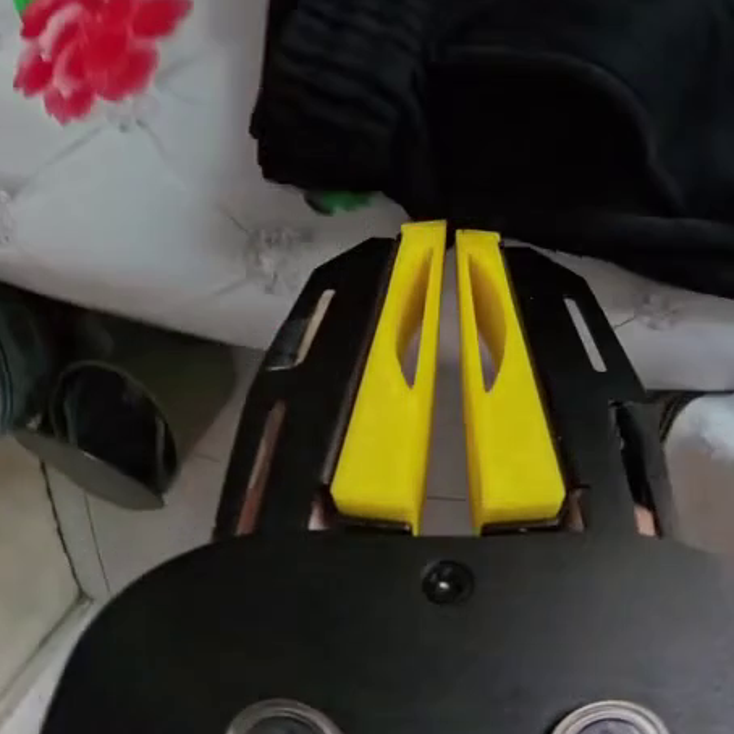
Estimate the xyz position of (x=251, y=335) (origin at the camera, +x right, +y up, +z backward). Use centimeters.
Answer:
(-5.2, 1.2, -20.5)

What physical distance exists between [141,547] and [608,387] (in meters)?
1.343

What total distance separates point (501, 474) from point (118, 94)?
0.718 feet

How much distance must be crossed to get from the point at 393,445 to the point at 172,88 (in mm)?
185

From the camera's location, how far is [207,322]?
202 millimetres

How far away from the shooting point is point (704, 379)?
18.5 cm

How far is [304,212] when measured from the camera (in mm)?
174

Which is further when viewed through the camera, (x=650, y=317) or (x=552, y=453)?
(x=650, y=317)

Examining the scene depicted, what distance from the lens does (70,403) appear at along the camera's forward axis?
2.278ft

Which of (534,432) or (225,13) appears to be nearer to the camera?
(534,432)

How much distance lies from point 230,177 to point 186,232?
0.099ft

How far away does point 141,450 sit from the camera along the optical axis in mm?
685

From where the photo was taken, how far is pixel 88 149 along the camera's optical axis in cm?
17.8

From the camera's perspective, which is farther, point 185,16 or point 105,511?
point 105,511

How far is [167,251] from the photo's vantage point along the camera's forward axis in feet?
0.612

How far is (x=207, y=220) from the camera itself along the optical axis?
0.180 meters

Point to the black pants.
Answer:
(681,71)

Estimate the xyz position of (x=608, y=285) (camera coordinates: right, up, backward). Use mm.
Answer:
(100, 30, -169)
